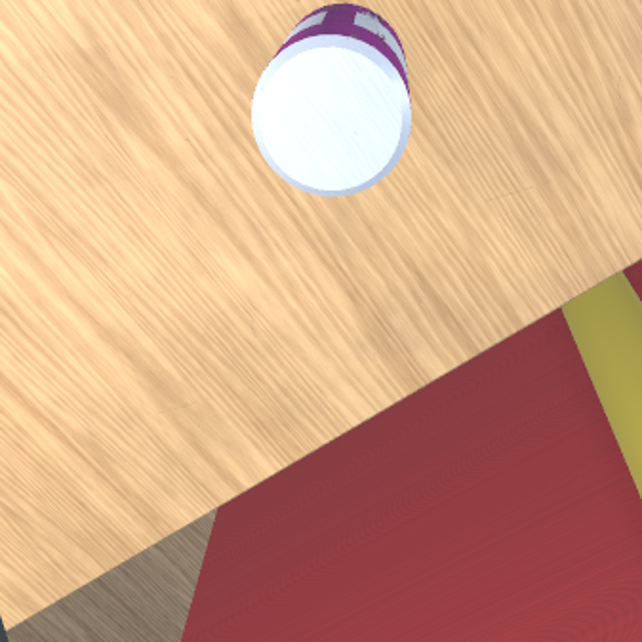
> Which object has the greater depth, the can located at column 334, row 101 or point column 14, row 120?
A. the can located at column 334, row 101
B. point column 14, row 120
B
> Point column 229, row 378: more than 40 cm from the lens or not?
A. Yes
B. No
A
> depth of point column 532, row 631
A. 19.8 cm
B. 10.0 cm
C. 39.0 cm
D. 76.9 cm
D
